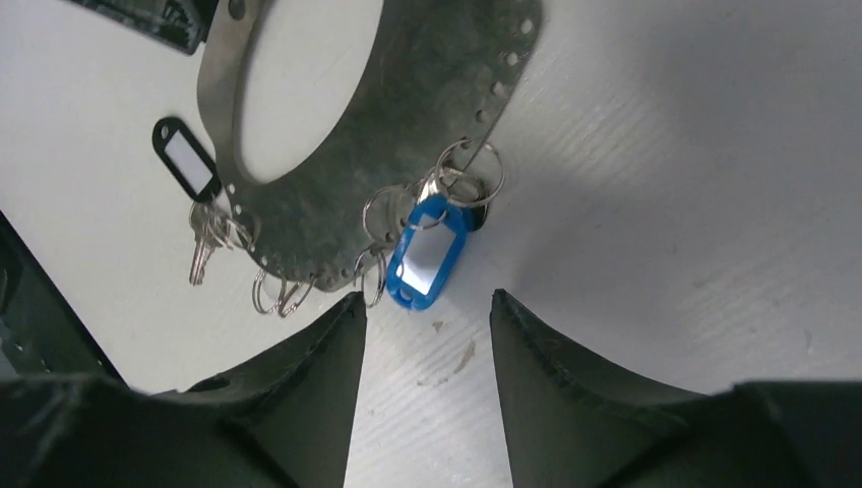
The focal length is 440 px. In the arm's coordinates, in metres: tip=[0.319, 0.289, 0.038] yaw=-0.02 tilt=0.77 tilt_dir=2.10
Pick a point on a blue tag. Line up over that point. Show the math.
Blue tag: at (429, 248)
Spot straight below the gripper: (445, 287)
Gap right in the image: about -0.005 m
Gap up in the image: about 0.014 m
Image right, in the arm's axes = (cos(yaw), sin(yaw)) = (cos(-0.02), sin(-0.02)) = (1.000, -0.020)
Image up, in the arm's axes = (-sin(yaw), cos(yaw)) = (0.020, 1.000)
Move = gap right * image right + gap up * image up = -0.005 * (1.000, -0.020) + 0.014 * (0.020, 1.000) = (-0.005, 0.014) m
New position = tip + move = (0.319, 0.289) + (-0.005, 0.014) = (0.314, 0.303) m
Distance to move = sqrt((-0.005)^2 + 0.014^2) = 0.015 m
Lined up before the move (within 0.02 m)? 0.015 < 0.02, so yes
